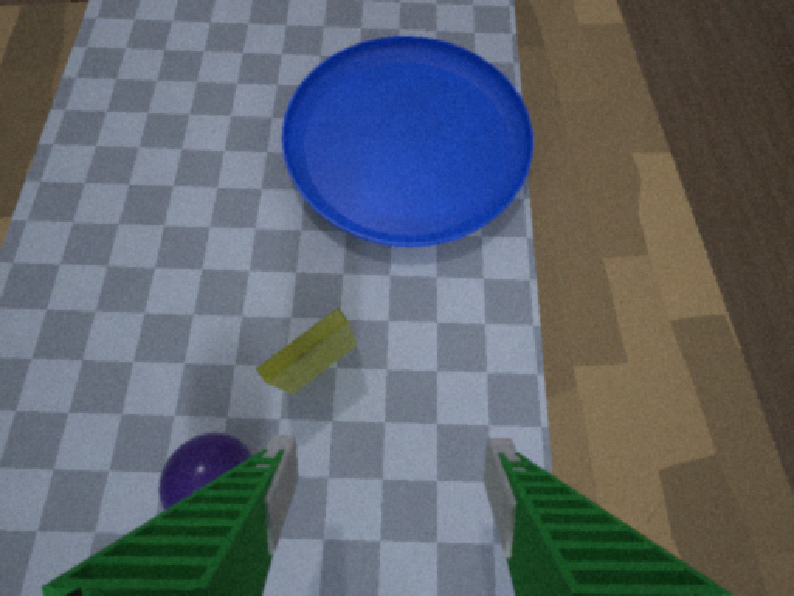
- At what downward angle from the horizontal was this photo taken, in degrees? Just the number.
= 72
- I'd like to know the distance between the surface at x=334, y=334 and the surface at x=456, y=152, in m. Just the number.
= 0.15
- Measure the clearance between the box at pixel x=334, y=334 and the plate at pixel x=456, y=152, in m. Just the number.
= 0.05
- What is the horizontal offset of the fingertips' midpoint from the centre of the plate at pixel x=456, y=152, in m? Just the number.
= 0.18
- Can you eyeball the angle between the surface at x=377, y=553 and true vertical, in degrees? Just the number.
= 90
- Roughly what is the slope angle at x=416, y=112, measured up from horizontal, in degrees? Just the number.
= 0
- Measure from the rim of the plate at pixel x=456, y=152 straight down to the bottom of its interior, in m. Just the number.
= 0.01
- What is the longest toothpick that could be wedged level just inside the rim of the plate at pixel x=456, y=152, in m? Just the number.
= 0.15
